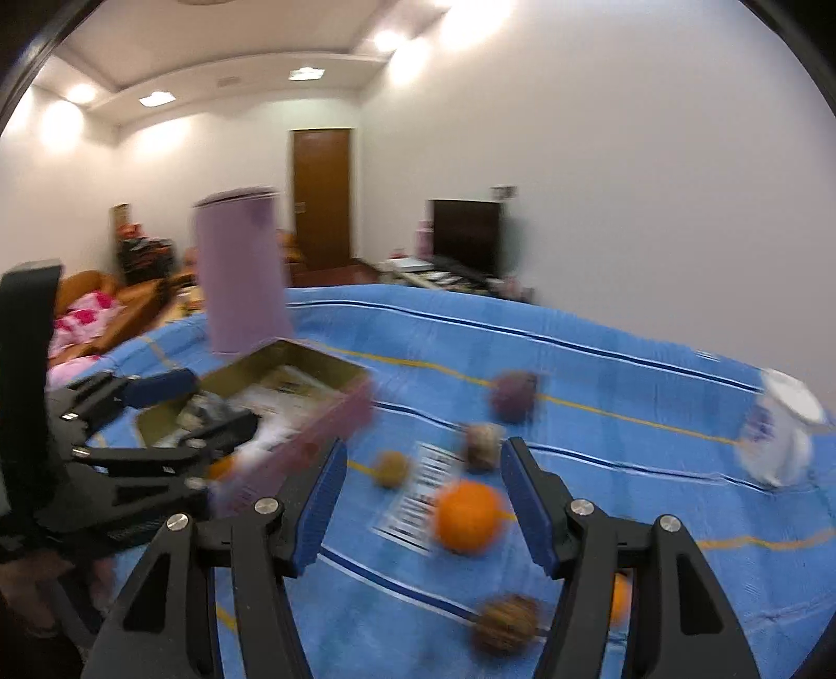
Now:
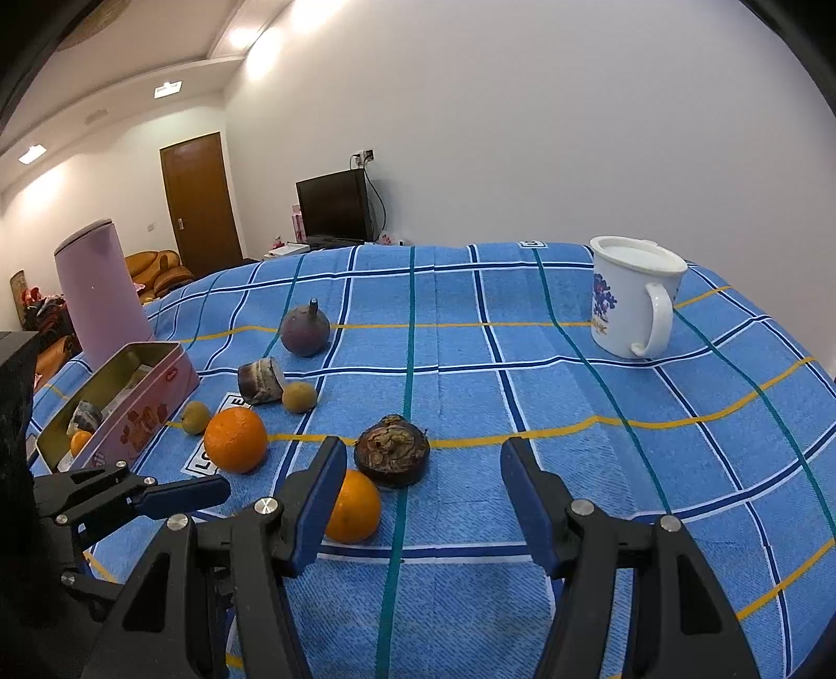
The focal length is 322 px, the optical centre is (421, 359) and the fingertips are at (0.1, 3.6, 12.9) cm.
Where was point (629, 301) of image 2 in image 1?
[780, 438]
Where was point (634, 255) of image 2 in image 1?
[792, 398]
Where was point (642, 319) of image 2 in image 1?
[782, 455]
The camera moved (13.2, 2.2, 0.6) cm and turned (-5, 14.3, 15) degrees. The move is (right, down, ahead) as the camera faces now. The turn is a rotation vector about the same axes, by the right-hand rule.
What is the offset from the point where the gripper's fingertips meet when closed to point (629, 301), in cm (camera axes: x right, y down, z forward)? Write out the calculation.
Match in image 1: (780, 438)
Lens distortion: too large to triangulate
Depth by eye: about 22.8 cm
Right of the camera: about 17.6 cm
Down from the camera: about -4.9 cm
From the fingertips = (right, down, depth) - fingertips = (17.6, -4.9, 22.8) - (0.1, 3.6, 12.9) = (17.5, -8.5, 9.9) cm
Between the fingers? no
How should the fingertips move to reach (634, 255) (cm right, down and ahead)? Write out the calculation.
Match in image 1: (792, 398)
Lens distortion: too large to triangulate
Depth by eye: about 22.9 cm
Right of the camera: about 18.9 cm
Down from the camera: about -9.2 cm
From the fingertips = (right, down, depth) - fingertips = (18.9, -9.2, 22.9) - (0.1, 3.6, 12.9) = (18.8, -12.8, 10.0) cm
Between the fingers? no
